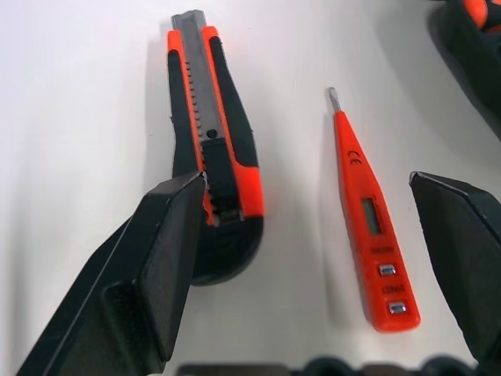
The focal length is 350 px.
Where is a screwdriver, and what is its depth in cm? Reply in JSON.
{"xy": [388, 294], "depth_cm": 13.0}
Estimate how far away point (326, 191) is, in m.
0.158
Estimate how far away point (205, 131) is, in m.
0.157
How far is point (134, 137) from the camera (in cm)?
16.2
